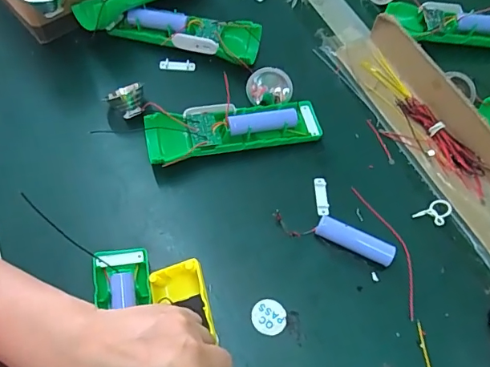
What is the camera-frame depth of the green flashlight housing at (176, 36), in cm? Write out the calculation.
Opposite edges: (124, 16), (259, 49)
Actual span across the line of sight ≈ 14.9 cm
Span in the image = √((259 - 124)² + (49 - 16)²) = 139 px
Focal length ≈ 450 px
Depth = focal length · actual span / span in the image = 450 · 14.9 / 139 = 48.2 cm
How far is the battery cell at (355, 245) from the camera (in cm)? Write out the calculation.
Opposite edges: (317, 223), (394, 258)
Actual span across the line of sight ≈ 7.2 cm
Span in the image = √((394 - 317)² + (258 - 223)²) = 85 px
Depth = focal length · actual span / span in the image = 450 · 7.2 / 85 = 38.1 cm
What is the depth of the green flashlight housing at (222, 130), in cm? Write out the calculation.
Opposite edges: (146, 141), (315, 112)
Actual span across the line of sight ≈ 16.2 cm
Span in the image = √((315 - 146)² + (141 - 112)²) = 171 px
Depth = focal length · actual span / span in the image = 450 · 16.2 / 171 = 42.6 cm
